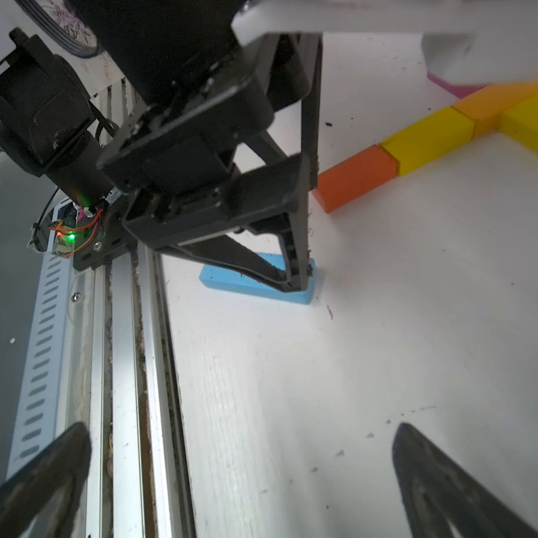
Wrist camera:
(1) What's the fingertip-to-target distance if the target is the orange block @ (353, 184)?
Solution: About 20.5 centimeters.
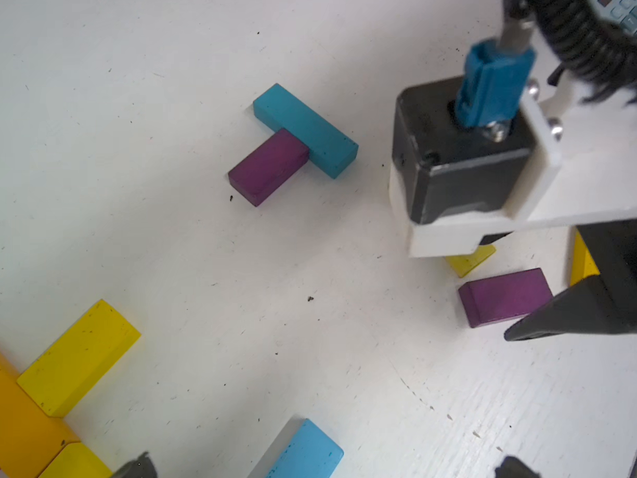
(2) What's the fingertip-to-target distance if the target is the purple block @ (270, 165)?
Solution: About 21.8 centimeters.
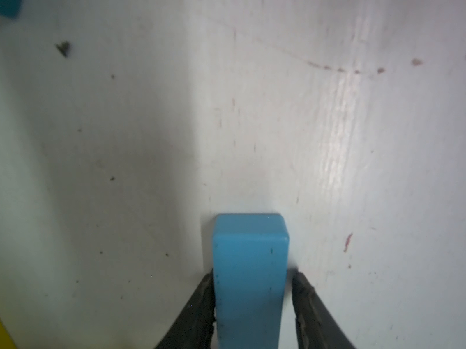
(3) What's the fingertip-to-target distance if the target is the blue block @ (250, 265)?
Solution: About 2.6 centimeters.
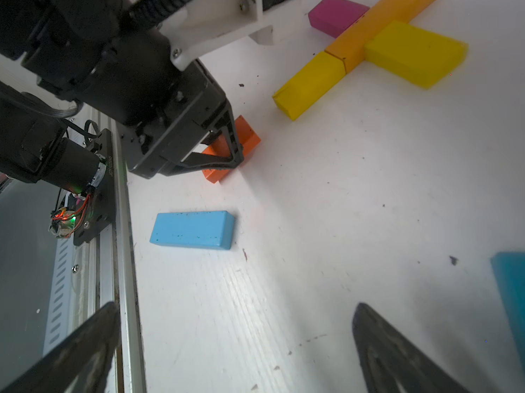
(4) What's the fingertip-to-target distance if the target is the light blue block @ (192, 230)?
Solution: About 12.3 centimeters.
